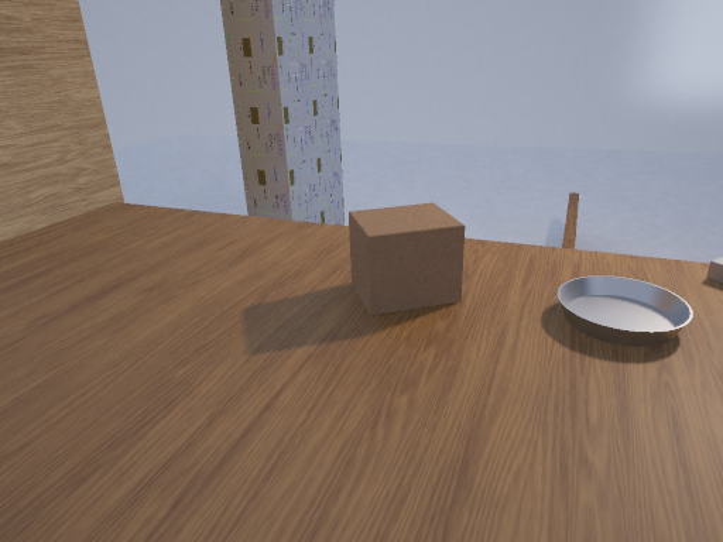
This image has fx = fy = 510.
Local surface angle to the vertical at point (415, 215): 90°
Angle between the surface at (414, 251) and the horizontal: 90°
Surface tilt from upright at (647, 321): 90°
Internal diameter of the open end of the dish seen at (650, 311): 10 cm
